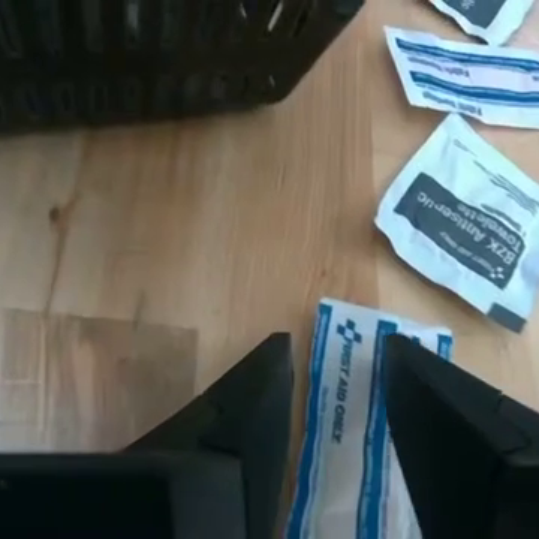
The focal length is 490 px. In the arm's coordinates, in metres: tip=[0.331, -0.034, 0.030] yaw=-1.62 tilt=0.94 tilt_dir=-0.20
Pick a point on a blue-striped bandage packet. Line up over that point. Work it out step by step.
Blue-striped bandage packet: at (345, 434)
Spot straight below the gripper: (333, 365)
Gap right in the image: about 0.003 m
Gap up in the image: about -0.015 m
Image right, in the arm's axes = (cos(yaw), sin(yaw)) = (cos(-1.62), sin(-1.62)) = (-0.049, -0.999)
Image up, in the arm's axes = (-sin(yaw), cos(yaw)) = (0.999, -0.049)
Move = gap right * image right + gap up * image up = 0.003 * (-0.049, -0.999) + (-0.015) * (0.999, -0.049) = (-0.015, -0.002) m
Goal = tip + move = (0.331, -0.034) + (-0.015, -0.002) = (0.316, -0.036) m
Length of the move = sqrt((-0.015)^2 + (-0.002)^2) = 0.015 m
Lined up to begin with (within 0.02 m)? 0.015 < 0.02, so yes
